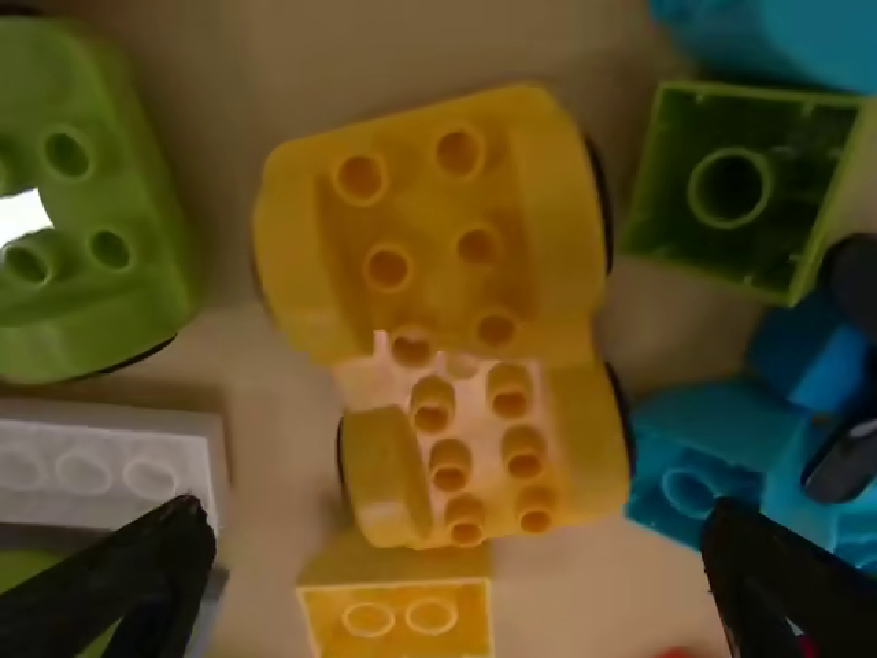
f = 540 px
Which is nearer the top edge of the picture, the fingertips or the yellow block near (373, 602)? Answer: the fingertips
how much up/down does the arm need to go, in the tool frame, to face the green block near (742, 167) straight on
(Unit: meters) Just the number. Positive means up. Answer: 0.058
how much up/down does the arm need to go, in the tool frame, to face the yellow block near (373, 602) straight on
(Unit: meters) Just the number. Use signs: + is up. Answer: -0.048
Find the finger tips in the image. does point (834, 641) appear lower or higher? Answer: lower
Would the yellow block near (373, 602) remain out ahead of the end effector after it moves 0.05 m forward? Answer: no
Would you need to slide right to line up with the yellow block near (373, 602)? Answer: no
